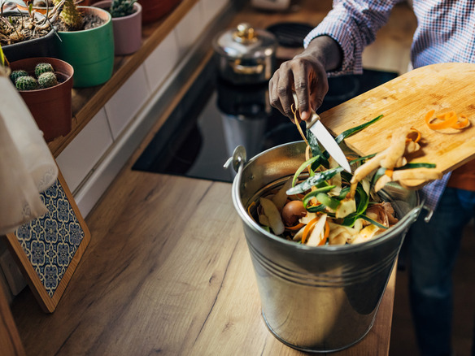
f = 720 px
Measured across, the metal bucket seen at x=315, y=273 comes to 27 cm.
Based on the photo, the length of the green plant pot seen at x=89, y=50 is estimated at 14 cm.
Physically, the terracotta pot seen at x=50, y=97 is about 13 cm in length.
